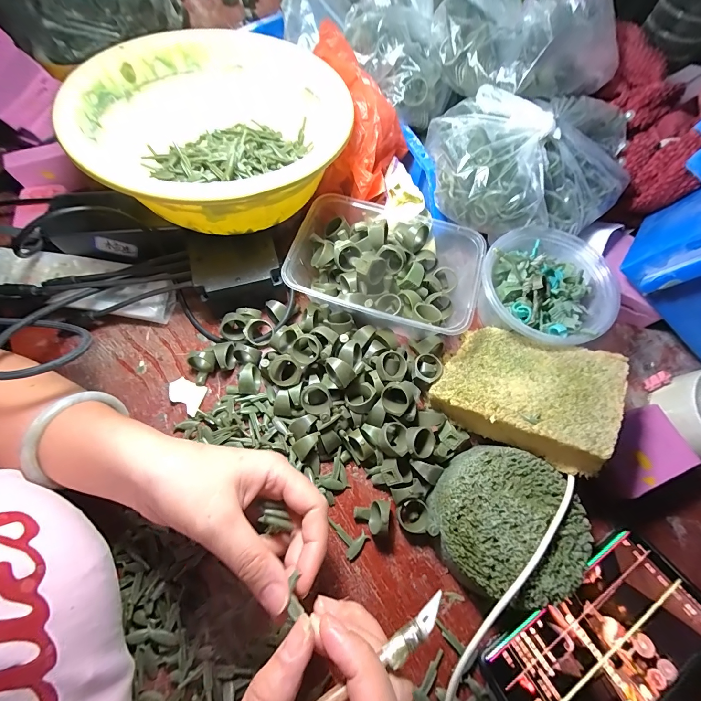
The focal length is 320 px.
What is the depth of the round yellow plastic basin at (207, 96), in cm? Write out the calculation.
Endpoints: (51, 118), (354, 118)
Actual size ≈ 28.5 cm
Apparent size = 354 − 51 = 303 px
Depth = focal length × actual size ÷ apparent size = 320 × 28.5 ÷ 303 = 30.1 cm
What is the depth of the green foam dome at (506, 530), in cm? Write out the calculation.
Endpoints: (516, 448), (516, 609)
Actual size ≈ 12.4 cm
Apparent size = 609 − 448 = 161 px
Depth = focal length × actual size ÷ apparent size = 320 × 12.4 ÷ 161 = 24.6 cm
